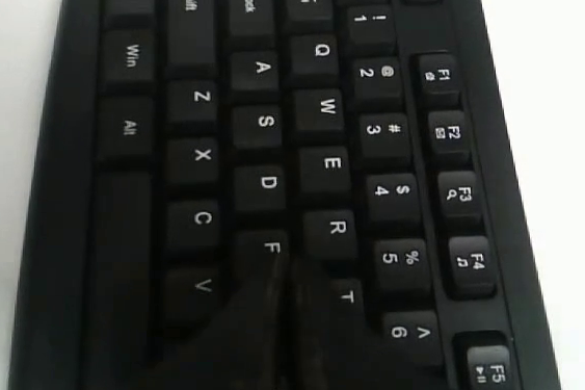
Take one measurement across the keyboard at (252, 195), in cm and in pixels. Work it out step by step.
Actual size ≈ 14.0 cm
Endpoints: (32, 195), (519, 195)
Size in pixels = 519 - 32 = 487 px
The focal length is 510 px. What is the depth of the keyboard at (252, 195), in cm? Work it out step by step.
Distance = focal length · actual size / size in pixels = 510 · 14.0 / 487 = 14.7 cm
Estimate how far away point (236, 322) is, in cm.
8.3
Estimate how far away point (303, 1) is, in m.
0.162
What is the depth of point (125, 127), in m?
0.150
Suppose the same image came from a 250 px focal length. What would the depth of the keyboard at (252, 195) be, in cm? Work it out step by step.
Distance = focal length · actual size / size in pixels = 250 · 14.0 / 487 = 7.2 cm
